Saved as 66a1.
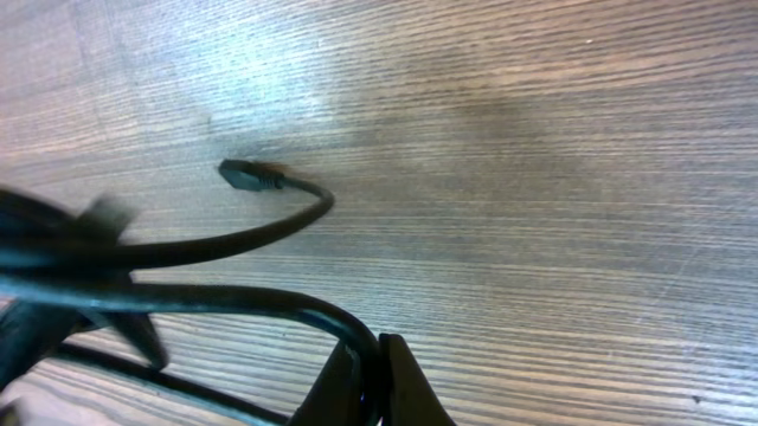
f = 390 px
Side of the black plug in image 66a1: left.
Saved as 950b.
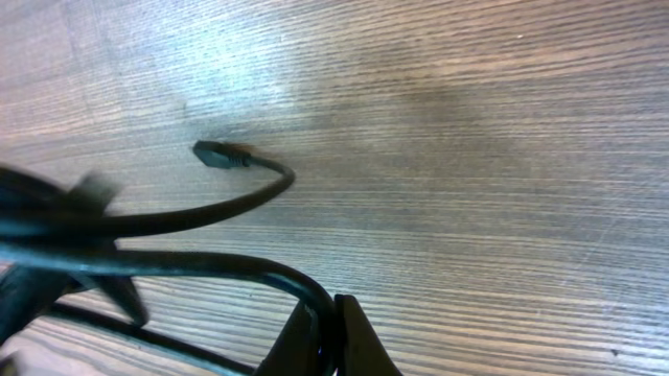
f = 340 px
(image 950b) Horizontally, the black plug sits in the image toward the left.
